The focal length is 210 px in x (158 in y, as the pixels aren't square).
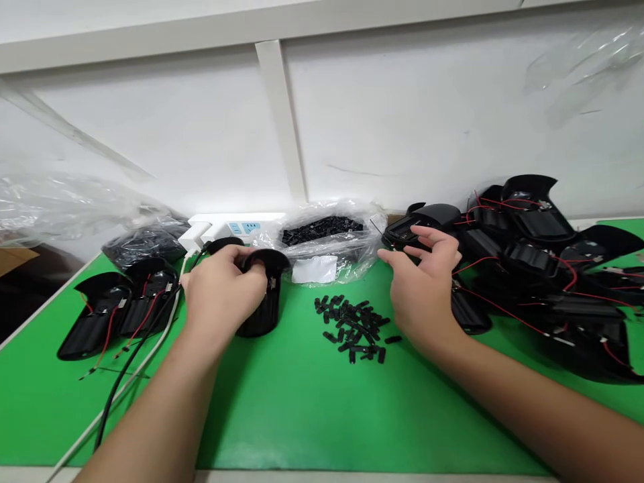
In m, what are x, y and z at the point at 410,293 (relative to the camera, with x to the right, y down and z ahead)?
(0.075, 0.060, 0.184)

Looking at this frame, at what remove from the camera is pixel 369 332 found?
0.264 metres

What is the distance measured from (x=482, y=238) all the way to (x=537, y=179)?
0.152m

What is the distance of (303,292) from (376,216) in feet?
0.617

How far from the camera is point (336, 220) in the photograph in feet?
1.312

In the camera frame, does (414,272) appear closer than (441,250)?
Yes

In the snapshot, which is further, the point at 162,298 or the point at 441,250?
the point at 162,298

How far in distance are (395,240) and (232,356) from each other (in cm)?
28.9

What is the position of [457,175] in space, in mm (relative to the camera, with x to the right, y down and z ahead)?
(225, -144, 361)

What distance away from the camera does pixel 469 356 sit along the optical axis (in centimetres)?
16.7

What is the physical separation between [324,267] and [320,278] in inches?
0.94

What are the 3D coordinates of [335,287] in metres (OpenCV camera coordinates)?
(0.020, 0.090, 0.314)

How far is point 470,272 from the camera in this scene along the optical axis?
29.4cm

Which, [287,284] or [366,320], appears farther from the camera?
[287,284]

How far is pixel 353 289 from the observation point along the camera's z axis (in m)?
0.311

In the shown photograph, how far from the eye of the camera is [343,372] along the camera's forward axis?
0.759 ft

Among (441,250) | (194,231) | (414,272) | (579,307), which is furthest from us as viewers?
(194,231)

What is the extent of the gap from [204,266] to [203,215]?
0.236m

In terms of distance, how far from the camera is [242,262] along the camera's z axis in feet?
0.755

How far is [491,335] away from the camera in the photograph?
0.847 feet

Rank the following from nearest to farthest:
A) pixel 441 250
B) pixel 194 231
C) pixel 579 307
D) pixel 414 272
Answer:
pixel 414 272 → pixel 441 250 → pixel 579 307 → pixel 194 231

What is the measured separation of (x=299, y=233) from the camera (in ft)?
1.225

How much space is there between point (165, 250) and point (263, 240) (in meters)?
0.181
